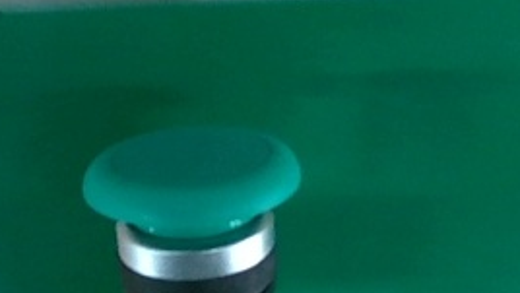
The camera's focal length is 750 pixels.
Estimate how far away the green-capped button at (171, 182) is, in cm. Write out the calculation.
Actual span ≈ 3.9 cm
Opposite edges: (84, 182), (297, 182)
Span in pixels = 297 − 84 = 213 px
Depth = focal length × actual span ÷ span in pixels = 750 × 3.9 ÷ 213 = 13.7 cm
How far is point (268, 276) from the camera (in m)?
0.134
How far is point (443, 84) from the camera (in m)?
0.196
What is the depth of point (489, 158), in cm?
20.4
